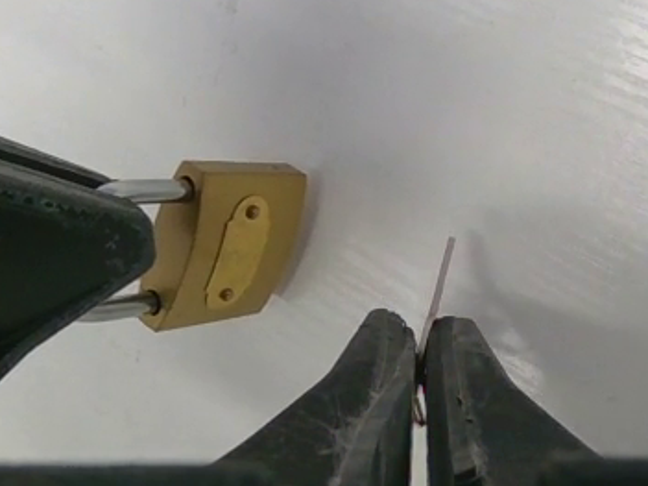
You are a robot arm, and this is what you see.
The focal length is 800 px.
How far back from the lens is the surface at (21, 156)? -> ~13.7 centimeters.
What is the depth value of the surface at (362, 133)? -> ~18.1 centimeters.
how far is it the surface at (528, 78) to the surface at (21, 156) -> ~9.5 centimeters.
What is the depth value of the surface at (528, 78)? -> ~15.8 centimeters.
